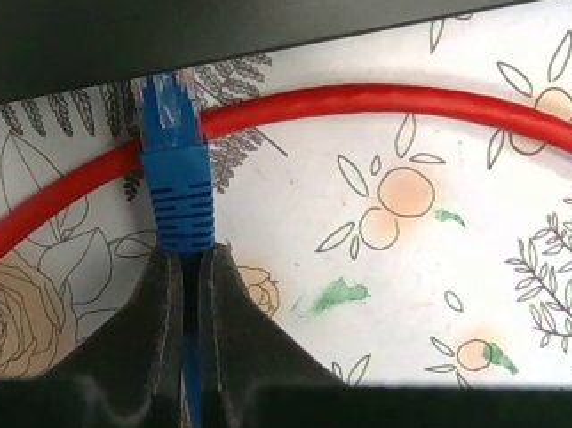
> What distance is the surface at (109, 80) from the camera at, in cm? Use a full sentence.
The estimated depth of the surface at (109, 80) from the camera is 12 centimetres.
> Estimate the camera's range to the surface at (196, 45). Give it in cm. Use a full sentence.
The camera is separated from the surface at (196, 45) by 12 centimetres.
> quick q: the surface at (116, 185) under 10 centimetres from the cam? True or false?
false
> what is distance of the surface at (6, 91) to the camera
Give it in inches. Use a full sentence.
The estimated depth of the surface at (6, 91) from the camera is 4 inches.
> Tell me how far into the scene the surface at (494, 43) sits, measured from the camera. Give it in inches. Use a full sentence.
From where the picture was taken, the surface at (494, 43) is about 6 inches away.
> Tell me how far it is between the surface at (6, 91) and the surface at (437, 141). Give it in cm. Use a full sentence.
Taking depth into account, the surface at (6, 91) and the surface at (437, 141) are 9 centimetres apart.
